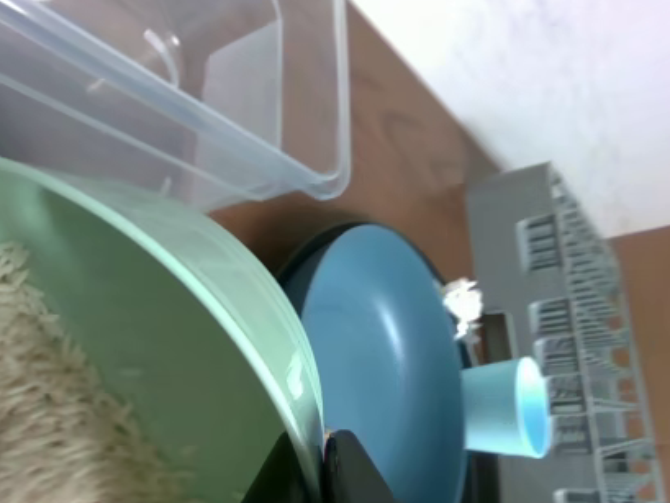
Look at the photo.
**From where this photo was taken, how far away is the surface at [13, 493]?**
Roughly 110 mm from the viewpoint.

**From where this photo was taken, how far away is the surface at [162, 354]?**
Roughly 117 mm from the viewpoint.

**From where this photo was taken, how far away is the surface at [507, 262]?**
Roughly 606 mm from the viewpoint.

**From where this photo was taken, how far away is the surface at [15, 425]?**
Roughly 111 mm from the viewpoint.

